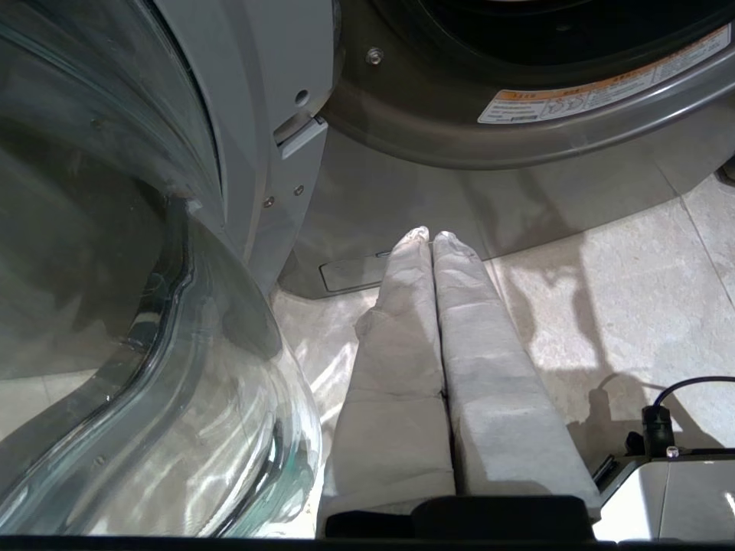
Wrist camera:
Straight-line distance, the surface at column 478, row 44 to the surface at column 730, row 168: 62.9 cm.
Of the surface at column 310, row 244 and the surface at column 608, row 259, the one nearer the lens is the surface at column 310, row 244.
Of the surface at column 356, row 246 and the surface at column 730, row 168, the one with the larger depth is the surface at column 730, row 168.
